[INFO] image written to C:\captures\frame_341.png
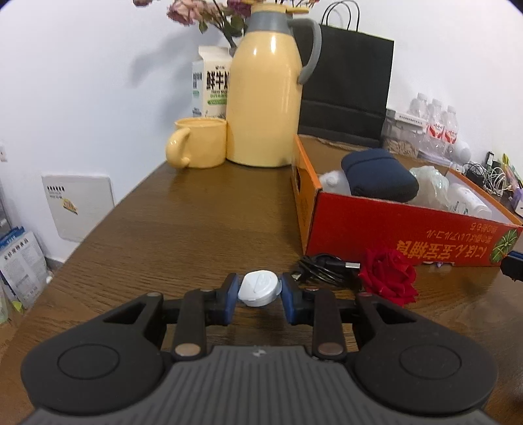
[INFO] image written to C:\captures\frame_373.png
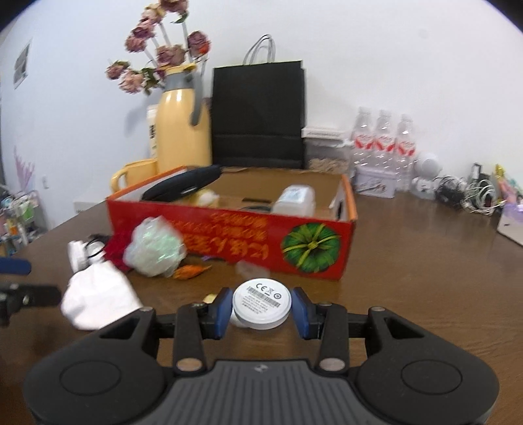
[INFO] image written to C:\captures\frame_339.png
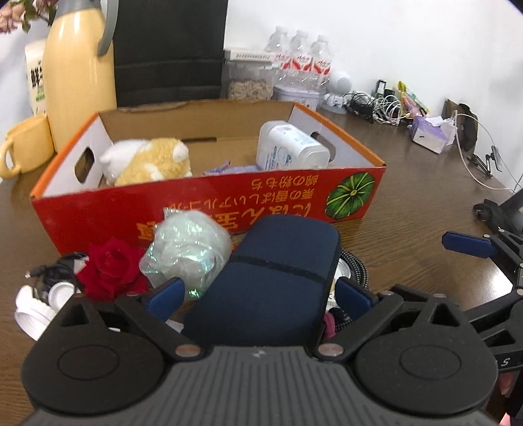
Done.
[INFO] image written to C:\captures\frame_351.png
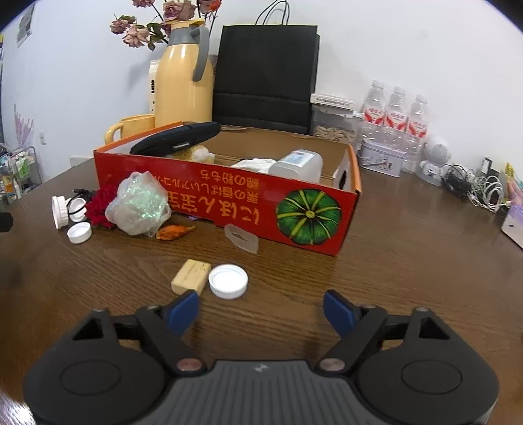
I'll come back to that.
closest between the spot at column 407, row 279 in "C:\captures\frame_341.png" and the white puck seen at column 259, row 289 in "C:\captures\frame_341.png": The white puck seen at column 259, row 289 in "C:\captures\frame_341.png".
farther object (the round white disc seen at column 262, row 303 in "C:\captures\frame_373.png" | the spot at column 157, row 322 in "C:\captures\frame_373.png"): The round white disc seen at column 262, row 303 in "C:\captures\frame_373.png".
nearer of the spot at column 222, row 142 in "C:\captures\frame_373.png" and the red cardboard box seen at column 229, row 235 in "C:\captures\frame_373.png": The red cardboard box seen at column 229, row 235 in "C:\captures\frame_373.png".
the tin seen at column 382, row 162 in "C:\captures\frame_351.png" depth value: 501 millimeters.
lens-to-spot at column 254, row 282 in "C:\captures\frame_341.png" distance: 143 millimeters.
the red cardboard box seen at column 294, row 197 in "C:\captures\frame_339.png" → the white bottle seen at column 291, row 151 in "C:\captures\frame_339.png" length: 63 millimeters.
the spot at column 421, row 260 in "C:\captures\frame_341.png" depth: 216 millimeters.
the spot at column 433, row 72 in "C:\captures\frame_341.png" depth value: 508 millimeters.
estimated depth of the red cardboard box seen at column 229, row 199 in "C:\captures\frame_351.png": 233 millimeters.
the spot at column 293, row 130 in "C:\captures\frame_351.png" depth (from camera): 547 millimeters.
